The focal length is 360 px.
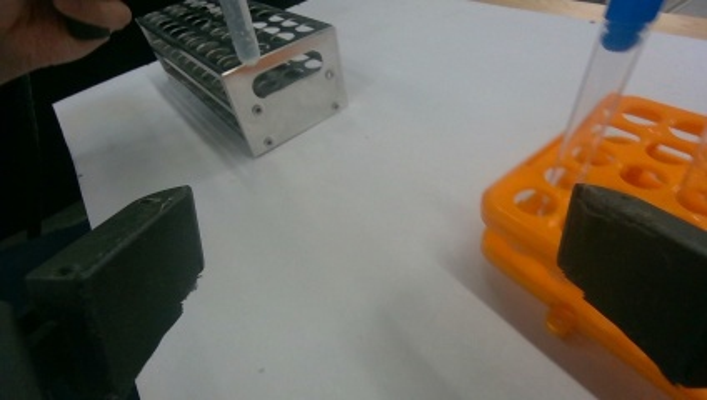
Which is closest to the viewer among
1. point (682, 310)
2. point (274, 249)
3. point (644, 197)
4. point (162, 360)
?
point (682, 310)

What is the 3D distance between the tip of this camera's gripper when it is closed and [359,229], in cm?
11.9

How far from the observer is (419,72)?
0.361m

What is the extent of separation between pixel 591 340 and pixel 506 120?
177 mm

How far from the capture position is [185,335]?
19.7cm

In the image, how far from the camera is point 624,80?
5.34 inches

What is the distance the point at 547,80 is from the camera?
0.314 m

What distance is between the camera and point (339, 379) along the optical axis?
16.8 centimetres

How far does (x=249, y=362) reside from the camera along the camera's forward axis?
0.181 meters

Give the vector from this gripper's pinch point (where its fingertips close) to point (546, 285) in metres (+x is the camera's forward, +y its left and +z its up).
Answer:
(0.044, -0.075, -0.031)

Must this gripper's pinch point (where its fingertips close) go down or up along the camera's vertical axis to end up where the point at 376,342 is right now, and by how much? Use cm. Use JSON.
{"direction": "down", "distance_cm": 6.3}

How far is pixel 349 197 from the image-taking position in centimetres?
25.2

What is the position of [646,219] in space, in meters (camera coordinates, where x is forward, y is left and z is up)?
(0.066, -0.054, -0.004)

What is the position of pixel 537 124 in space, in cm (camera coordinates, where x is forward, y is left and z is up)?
(27.5, -14.1, 5.8)

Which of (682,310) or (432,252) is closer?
(682,310)

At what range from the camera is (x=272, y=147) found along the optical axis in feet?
1.001

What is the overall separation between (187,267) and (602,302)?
0.090 meters

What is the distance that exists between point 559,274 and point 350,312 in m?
0.100

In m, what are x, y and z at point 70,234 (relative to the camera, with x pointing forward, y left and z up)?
(0.347, 0.272, -0.033)

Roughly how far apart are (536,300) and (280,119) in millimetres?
224

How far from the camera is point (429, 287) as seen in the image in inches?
7.62

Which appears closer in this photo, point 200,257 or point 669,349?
point 669,349

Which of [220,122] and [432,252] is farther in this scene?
[220,122]

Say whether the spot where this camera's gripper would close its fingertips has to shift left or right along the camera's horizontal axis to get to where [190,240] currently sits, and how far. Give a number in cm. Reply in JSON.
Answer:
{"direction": "left", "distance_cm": 4.6}

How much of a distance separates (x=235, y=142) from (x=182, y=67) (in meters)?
0.097

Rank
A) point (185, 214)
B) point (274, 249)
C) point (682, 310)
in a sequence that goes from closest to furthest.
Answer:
point (682, 310), point (185, 214), point (274, 249)

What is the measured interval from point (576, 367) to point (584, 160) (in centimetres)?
8.9
